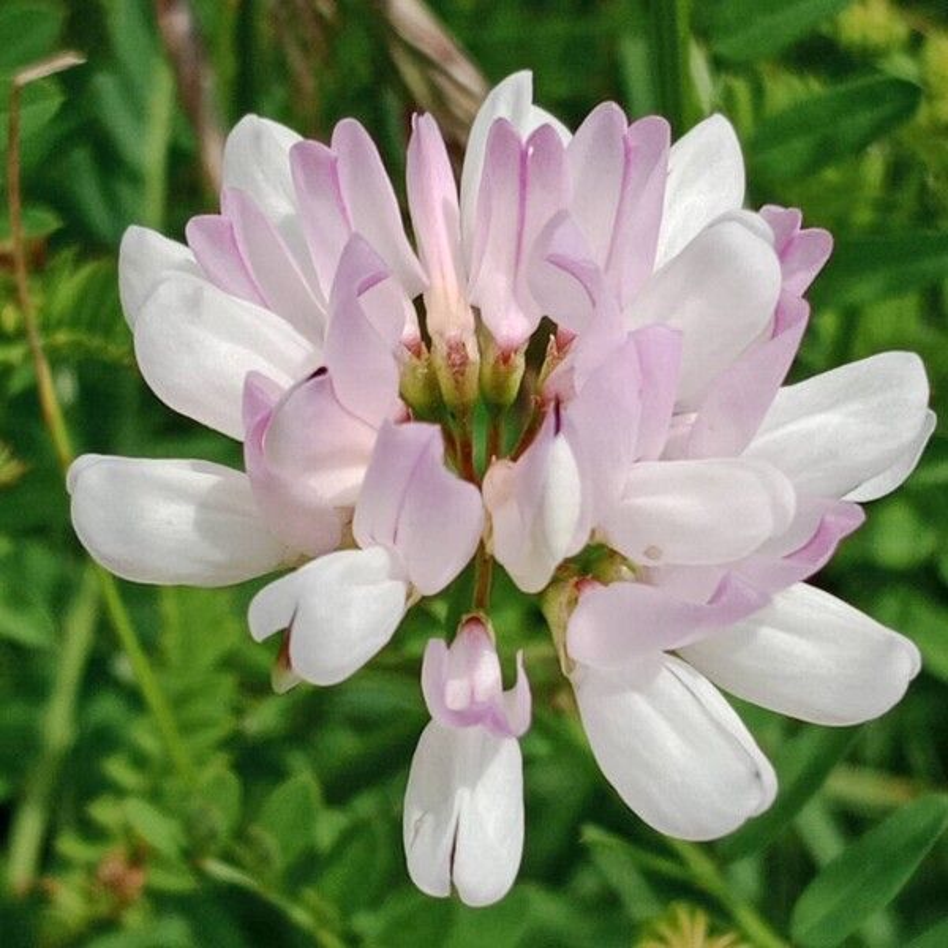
- real distance the green leaflet near 830,127 to the flower cluster near 519,452: 3.4 centimeters
- the flower cluster near 519,452_width: 3.2 centimeters
- the flower cluster near 519,452 vs the green leaflet near 830,127 farther: the green leaflet
